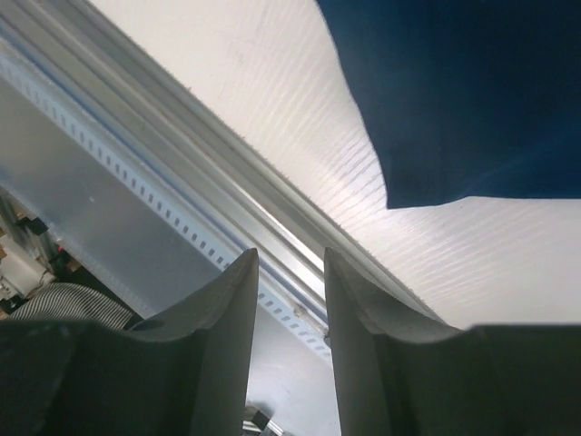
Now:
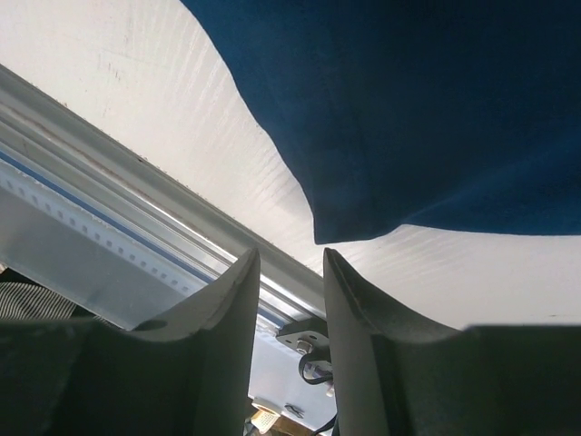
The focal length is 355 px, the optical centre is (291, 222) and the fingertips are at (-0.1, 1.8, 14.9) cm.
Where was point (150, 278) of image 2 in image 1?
[213, 269]
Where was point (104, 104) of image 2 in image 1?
[222, 86]
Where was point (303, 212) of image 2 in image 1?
[375, 186]
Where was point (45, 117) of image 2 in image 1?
[169, 101]
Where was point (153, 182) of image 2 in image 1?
[245, 162]
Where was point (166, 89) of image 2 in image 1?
[279, 70]
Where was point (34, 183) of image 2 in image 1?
[140, 164]
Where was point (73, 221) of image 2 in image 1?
[160, 205]
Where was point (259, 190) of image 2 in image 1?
[338, 166]
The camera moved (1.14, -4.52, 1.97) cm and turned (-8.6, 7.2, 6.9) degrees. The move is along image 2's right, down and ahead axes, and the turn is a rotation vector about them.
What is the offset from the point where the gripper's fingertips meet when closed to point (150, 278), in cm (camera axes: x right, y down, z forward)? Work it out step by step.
Same point in image 1: (213, 269)
Lens distortion: small
With the camera's turn undone = (213, 269) rotated by (8.6, -7.2, -6.9) degrees = (169, 228)
Disparity in y = 228 - 278 = -50 px
Pixels from centre = 228 - 222 = 6 px
Depth = (focal length * move down - pixels from centre * move ahead) / disparity = (355 * (-4.52) - 6 * 1.97) / (-50) = (-1604.6 - 11.82) / (-50) = -1616.42 / (-50) = 32.3 cm
Right of the camera = (x - centre x) * depth / focal length = (150 - 291) * 32.3 / 355 = -12.8 cm
Down from the camera = (y - centre y) * depth / focal length = (278 - 222) * 32.3 / 355 = 5.1 cm
From the fingertips = (right, down, depth) - fingertips = (-12.8, 5.1, 32.3) - (-0.1, 1.8, 14.9) = (-12.7, 3.3, 17.4) cm
Between the fingers? no
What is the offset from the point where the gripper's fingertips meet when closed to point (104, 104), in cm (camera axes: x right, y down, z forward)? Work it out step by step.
Same point in image 1: (222, 86)
Lens distortion: small
With the camera's turn undone = (222, 86) rotated by (8.6, -7.2, -6.9) degrees = (146, 28)
Disparity in y = 28 - 104 = -76 px
Pixels from centre = 28 - 222 = -194 px
Depth = (focal length * move down - pixels from centre * move ahead) / disparity = (355 * (-4.52) - (-194) * 1.97) / (-76) = (-1604.6 - (-382.18)) / (-76) = -1222.42 / (-76) = 16.1 cm
Right of the camera = (x - centre x) * depth / focal length = (104 - 291) * 16.1 / 355 = -8.5 cm
Down from the camera = (y - centre y) * depth / focal length = (104 - 222) * 16.1 / 355 = -5.4 cm
From the fingertips = (right, down, depth) - fingertips = (-8.5, -5.4, 16.1) - (-0.1, 1.8, 14.9) = (-8.4, -7.2, 1.2) cm
Between the fingers? no
